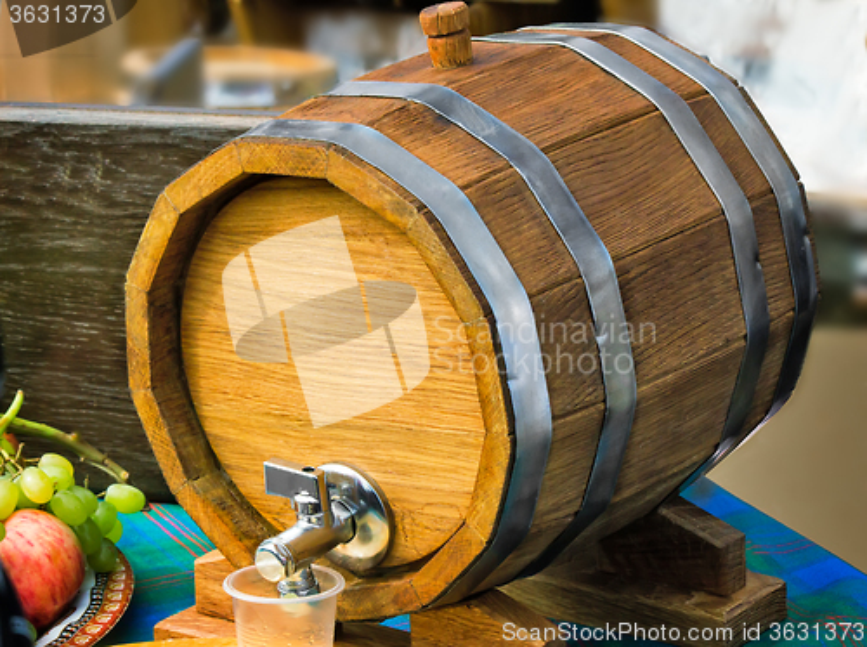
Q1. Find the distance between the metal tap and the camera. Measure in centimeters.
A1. approximately 91.0 centimeters

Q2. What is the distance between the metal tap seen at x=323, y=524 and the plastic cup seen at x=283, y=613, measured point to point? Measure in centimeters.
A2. approximately 7.5 centimeters

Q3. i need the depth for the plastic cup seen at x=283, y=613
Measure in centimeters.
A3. approximately 85.1 centimeters

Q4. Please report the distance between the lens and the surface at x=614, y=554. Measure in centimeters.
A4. approximately 110.4 centimeters

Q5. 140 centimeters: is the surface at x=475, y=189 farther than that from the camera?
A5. no

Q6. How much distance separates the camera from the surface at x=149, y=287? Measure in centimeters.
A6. approximately 96.3 centimeters

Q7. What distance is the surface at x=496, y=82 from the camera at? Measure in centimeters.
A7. approximately 93.5 centimeters

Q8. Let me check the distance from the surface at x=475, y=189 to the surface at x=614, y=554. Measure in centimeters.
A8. approximately 36.6 centimeters

